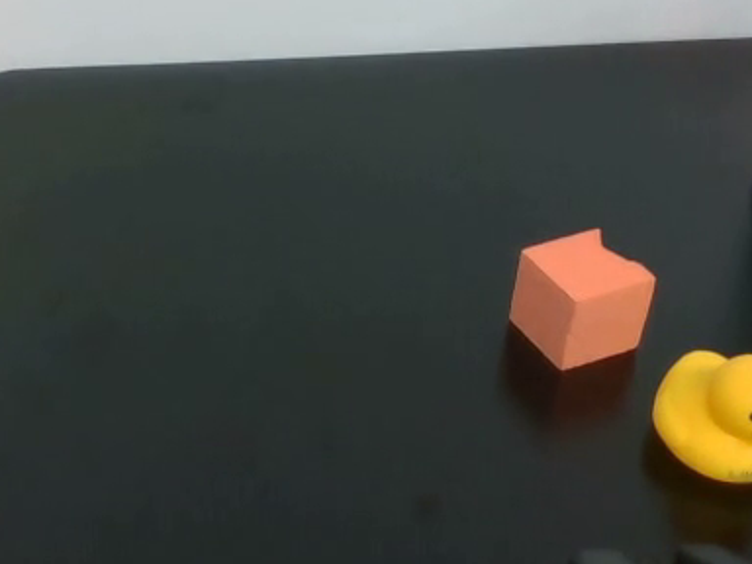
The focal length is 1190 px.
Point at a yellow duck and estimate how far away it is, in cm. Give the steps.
Pixel: (725, 414)
Endpoints: (721, 480), (730, 359)
Size in the image = sqrt((730 - 721)**2 + (480 - 359)**2) = 121 px
Physical size ~ 4.4 cm
Distance = focal length * physical size / size in the image = 1190 * 4.4 / 121 = 43.3 cm
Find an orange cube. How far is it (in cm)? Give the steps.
Pixel: (580, 296)
Endpoints: (512, 318), (654, 278)
Size in the image = sqrt((654 - 512)**2 + (318 - 278)**2) = 148 px
Physical size ~ 5.9 cm
Distance = focal length * physical size / size in the image = 1190 * 5.9 / 148 = 47.4 cm
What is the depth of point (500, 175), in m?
0.607
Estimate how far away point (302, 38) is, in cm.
72.0
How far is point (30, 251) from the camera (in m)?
0.564
